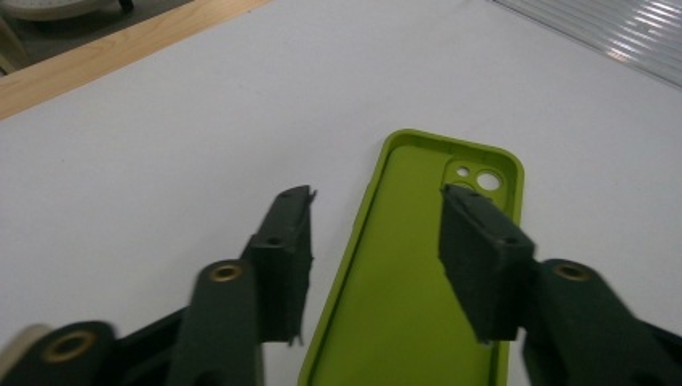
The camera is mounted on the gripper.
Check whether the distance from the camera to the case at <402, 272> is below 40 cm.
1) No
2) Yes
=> 2)
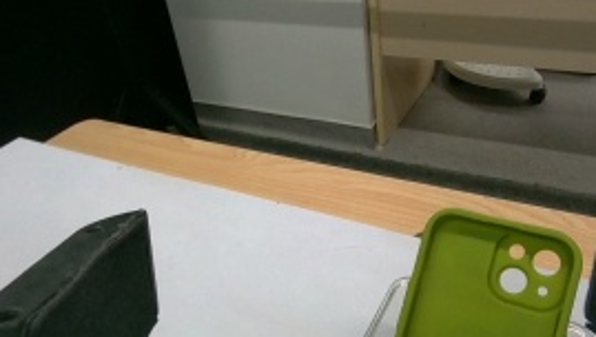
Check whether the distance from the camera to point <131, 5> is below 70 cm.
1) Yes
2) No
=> 2)
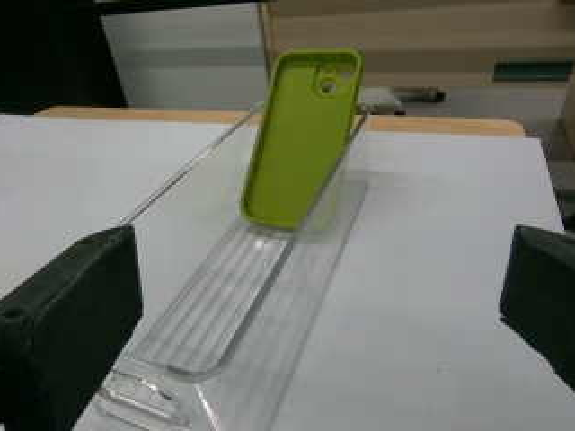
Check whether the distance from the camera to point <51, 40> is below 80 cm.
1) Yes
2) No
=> 2)
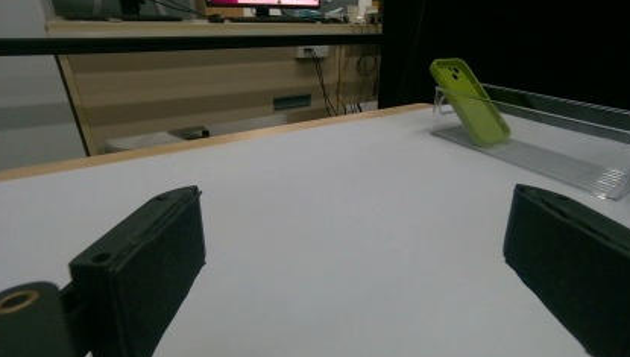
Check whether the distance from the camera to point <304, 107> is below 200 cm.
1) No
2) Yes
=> 2)
